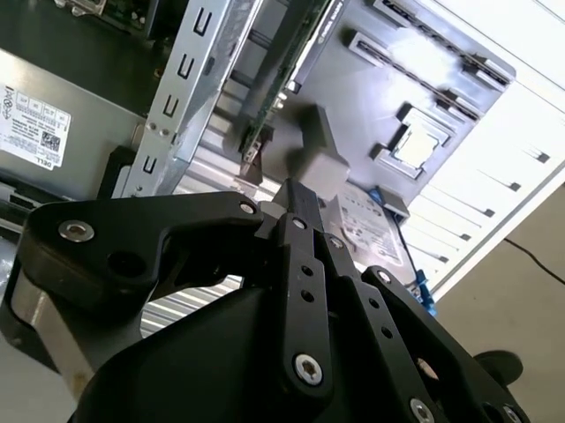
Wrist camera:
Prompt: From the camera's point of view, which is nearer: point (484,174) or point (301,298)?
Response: point (301,298)

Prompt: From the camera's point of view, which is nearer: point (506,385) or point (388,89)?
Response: point (388,89)

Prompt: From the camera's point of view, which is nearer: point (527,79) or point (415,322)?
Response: point (415,322)

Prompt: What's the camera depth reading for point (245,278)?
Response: Estimated at 4.4 inches.

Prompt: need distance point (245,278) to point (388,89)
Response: ~11.1 inches

